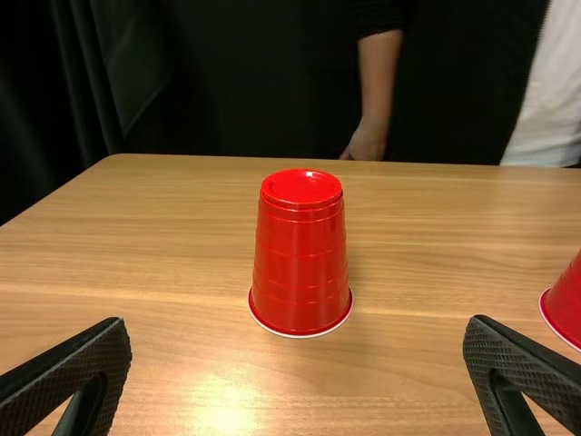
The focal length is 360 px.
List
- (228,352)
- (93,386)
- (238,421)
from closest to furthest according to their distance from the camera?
1. (93,386)
2. (238,421)
3. (228,352)

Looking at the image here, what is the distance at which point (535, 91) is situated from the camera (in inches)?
22.93

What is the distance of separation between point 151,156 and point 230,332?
44.8 centimetres

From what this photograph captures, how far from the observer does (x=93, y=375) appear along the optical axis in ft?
0.216

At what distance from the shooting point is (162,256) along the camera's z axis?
37.7cm

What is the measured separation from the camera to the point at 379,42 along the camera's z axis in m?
0.626

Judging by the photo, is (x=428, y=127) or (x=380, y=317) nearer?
(x=380, y=317)

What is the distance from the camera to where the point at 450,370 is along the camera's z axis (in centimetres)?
25.8

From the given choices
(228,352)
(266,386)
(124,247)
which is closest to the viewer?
(266,386)

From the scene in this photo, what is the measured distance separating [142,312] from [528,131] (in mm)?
667

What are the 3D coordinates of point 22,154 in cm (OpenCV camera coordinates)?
(-53.2, -12.1, 68.8)

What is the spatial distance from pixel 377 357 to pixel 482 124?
51.6 cm

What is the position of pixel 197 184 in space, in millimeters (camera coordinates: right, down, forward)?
(-143, -47, 530)

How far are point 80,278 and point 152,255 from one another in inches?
2.74

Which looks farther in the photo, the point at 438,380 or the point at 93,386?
the point at 438,380

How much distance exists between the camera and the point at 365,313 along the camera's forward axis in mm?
306

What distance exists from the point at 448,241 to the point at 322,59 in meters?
0.434

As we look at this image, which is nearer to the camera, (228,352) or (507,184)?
(228,352)

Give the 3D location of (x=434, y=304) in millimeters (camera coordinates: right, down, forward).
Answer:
(126, 79, 316)

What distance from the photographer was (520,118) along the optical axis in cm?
60.6

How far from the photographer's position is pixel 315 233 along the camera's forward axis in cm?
25.2

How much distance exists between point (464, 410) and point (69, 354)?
0.248 m

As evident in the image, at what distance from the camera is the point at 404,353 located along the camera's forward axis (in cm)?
27.0
